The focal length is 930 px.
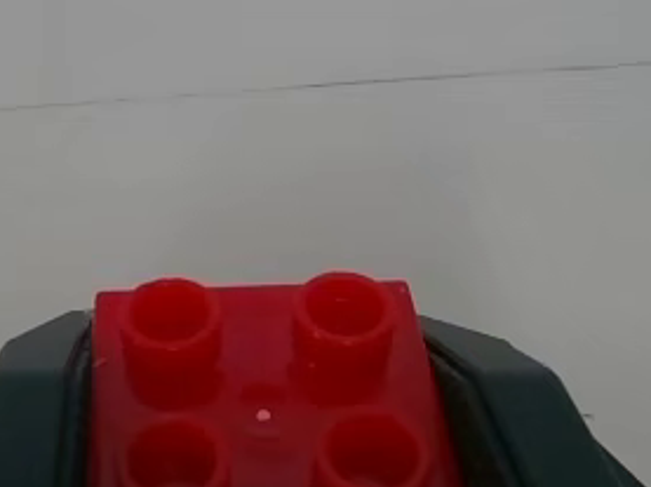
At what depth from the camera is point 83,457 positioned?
0.070 meters

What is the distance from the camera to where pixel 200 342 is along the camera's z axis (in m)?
0.074

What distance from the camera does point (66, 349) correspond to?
0.076 metres

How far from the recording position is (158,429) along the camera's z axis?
70 millimetres

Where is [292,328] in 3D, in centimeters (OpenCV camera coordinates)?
(-0.3, 0.7, 7.8)

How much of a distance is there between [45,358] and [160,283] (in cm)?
1.2

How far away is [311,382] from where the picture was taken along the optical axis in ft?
0.255

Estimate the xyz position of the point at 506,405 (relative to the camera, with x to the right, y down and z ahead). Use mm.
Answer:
(13, 12, 73)

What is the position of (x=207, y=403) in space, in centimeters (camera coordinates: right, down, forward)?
(-1.0, 1.3, 7.6)

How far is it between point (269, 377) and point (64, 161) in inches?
3.35

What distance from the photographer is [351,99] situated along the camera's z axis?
0.163 meters

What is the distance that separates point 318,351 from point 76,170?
8.5 cm

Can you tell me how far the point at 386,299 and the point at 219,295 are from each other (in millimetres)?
16

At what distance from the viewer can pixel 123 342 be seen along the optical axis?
75 mm

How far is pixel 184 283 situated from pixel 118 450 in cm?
1.5

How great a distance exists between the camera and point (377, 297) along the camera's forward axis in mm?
79

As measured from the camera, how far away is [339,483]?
0.068 m
